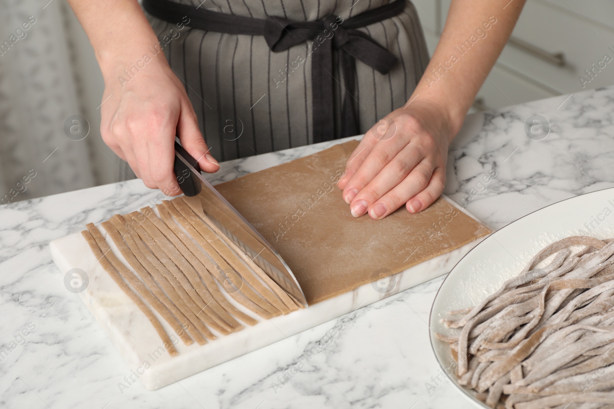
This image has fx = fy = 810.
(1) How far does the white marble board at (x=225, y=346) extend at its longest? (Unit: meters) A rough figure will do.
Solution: 0.36 m
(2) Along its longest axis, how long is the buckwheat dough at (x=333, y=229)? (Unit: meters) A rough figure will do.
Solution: 0.29 m
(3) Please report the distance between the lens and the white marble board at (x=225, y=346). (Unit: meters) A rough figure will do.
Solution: 0.73 m
